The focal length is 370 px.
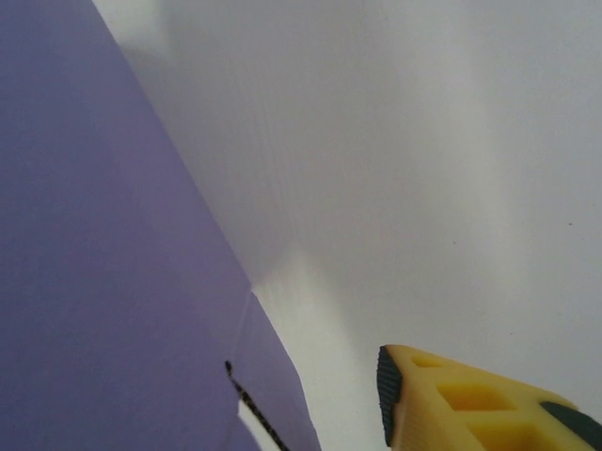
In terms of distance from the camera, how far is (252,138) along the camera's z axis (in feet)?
0.645

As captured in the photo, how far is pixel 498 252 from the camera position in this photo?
20.5cm

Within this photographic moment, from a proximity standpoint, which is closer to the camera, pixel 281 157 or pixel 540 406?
pixel 540 406

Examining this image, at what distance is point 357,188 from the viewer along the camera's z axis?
0.200 meters

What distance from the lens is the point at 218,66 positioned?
0.196 m

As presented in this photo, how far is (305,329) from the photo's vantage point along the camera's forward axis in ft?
0.641

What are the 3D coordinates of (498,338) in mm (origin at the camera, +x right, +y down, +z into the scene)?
(109, 64, 204)

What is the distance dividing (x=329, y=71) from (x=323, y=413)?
18.5 centimetres

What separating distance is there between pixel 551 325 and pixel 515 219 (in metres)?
0.064

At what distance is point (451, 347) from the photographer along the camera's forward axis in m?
0.202

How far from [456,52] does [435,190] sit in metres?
0.080

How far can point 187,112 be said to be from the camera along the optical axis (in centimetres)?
19.4

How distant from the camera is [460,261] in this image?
204 millimetres

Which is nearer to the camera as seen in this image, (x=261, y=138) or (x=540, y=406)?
(x=540, y=406)

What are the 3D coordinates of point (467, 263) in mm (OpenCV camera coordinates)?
(91, 22, 204)

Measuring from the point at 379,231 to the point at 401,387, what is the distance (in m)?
0.131
